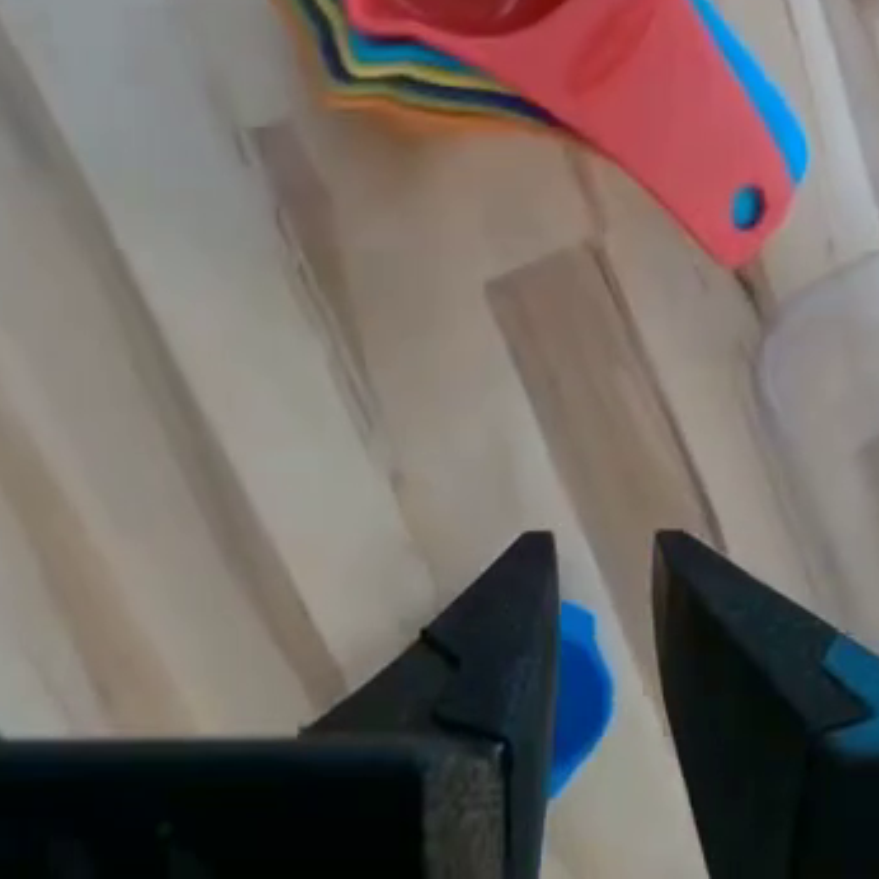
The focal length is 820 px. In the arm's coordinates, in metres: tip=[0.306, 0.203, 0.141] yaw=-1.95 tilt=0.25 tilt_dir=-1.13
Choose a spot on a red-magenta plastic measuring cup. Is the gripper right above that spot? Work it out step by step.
Red-magenta plastic measuring cup: pixel (585, 31)
Where the gripper would land: (486, 402)
Error right in the picture: about 0.014 m
Error up in the picture: about 0.089 m
Picture right, in the arm's axes = (cos(yaw), sin(yaw)) = (cos(-1.95), sin(-1.95)) = (-0.370, -0.929)
Picture up, in the arm's axes = (-sin(yaw), cos(yaw)) = (0.929, -0.370)
Move = error right * picture right + error up * picture up = 0.014 * (-0.370, -0.929) + 0.089 * (0.929, -0.370) = (0.078, -0.046) m
New position = tip + move = (0.306, 0.203) + (0.078, -0.046) = (0.384, 0.157) m
Distance to move = sqrt(0.078^2 + (-0.046)^2) = 0.091 m
Lined up (within 0.02 m)? 0.091 >= 0.02, so no
